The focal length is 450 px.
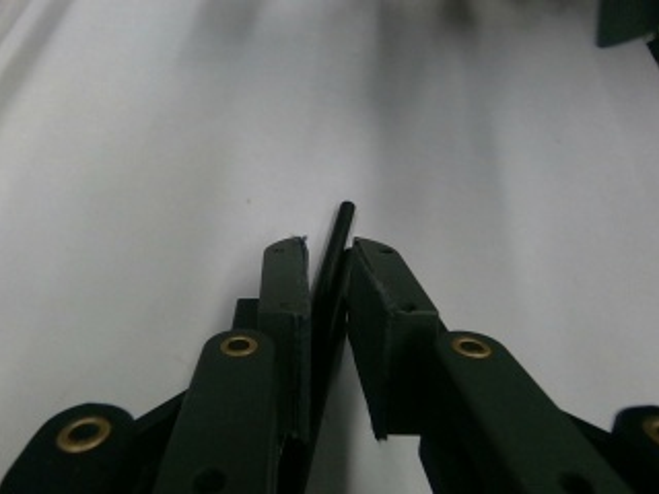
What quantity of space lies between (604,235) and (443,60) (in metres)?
0.086

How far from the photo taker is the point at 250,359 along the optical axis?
0.206ft

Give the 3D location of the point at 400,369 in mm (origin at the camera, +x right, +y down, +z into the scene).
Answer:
(11, 19, 72)

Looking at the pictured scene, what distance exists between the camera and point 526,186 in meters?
0.148

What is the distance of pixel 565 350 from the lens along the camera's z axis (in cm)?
12.0

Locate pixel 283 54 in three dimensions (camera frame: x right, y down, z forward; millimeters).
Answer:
(-18, -73, 168)

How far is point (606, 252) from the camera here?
0.138 metres

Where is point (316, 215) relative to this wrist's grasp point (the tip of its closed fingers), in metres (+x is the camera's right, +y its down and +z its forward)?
(-0.003, -0.017, 0.018)

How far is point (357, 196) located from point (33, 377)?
0.098 m

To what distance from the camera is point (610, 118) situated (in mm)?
171

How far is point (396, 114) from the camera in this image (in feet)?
0.519

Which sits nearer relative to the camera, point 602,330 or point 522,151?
point 602,330

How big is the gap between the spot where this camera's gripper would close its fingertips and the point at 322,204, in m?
0.028

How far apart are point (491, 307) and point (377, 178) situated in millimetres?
51

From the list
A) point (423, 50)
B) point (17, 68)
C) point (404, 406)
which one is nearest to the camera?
point (404, 406)

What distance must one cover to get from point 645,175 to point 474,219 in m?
0.066

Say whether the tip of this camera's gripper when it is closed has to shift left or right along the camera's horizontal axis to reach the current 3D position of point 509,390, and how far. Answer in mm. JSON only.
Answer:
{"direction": "right", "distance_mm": 24}

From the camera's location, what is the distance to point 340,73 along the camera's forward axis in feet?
0.545

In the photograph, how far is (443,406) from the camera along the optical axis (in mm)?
64

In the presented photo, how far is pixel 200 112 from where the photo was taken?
0.483 feet

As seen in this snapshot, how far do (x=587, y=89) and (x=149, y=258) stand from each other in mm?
171

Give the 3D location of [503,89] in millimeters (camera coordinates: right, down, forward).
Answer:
(64, -59, 172)

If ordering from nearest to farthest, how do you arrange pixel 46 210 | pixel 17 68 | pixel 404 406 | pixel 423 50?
pixel 404 406 → pixel 46 210 → pixel 17 68 → pixel 423 50

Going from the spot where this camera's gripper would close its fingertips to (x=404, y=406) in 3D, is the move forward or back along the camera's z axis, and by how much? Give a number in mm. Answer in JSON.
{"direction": "back", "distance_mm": 41}

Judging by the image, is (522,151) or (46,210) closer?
(46,210)

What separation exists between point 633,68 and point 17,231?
229mm
